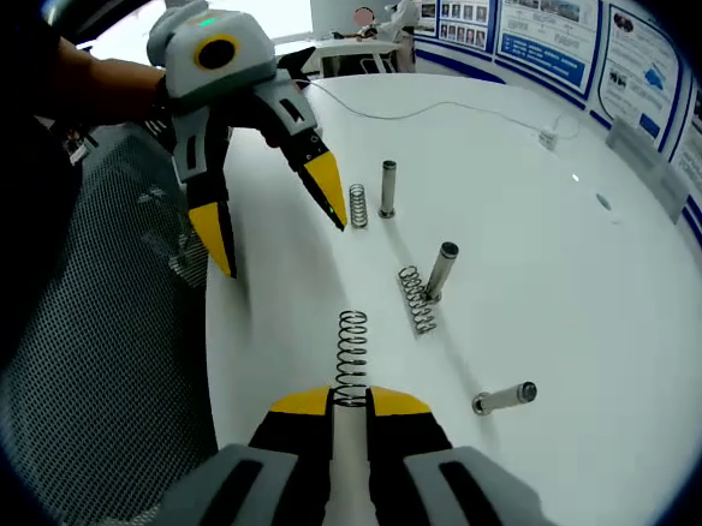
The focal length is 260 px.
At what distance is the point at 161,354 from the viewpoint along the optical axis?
0.526 ft

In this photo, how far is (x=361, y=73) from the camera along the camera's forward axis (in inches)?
78.30

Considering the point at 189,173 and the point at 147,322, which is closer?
the point at 189,173

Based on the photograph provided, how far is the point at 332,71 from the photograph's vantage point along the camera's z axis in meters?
2.345

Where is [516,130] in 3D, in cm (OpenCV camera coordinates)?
(34.5, -28.1, 39.4)

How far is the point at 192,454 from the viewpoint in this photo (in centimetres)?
13.0

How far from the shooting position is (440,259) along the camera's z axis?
0.149m

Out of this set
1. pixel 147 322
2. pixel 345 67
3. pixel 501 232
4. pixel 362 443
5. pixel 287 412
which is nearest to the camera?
pixel 287 412

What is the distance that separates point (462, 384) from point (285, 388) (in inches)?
4.79

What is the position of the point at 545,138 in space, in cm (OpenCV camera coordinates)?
(37.9, -24.7, 34.2)

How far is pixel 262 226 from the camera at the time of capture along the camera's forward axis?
0.800 feet

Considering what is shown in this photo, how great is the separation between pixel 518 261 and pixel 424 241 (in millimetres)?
97

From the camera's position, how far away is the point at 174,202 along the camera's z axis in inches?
9.55

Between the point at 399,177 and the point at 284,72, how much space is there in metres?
0.178

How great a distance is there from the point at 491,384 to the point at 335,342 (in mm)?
118

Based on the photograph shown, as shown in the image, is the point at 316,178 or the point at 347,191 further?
the point at 347,191

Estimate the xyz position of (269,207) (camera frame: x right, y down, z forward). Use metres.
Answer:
(-0.088, -0.061, 0.261)

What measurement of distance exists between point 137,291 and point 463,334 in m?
0.275

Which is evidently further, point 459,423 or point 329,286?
point 329,286

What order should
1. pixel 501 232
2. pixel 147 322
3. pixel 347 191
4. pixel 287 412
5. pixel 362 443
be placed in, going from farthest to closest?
pixel 347 191, pixel 501 232, pixel 147 322, pixel 362 443, pixel 287 412

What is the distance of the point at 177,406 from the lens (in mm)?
147

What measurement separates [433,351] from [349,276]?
0.288 ft

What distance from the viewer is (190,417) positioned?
0.493 feet
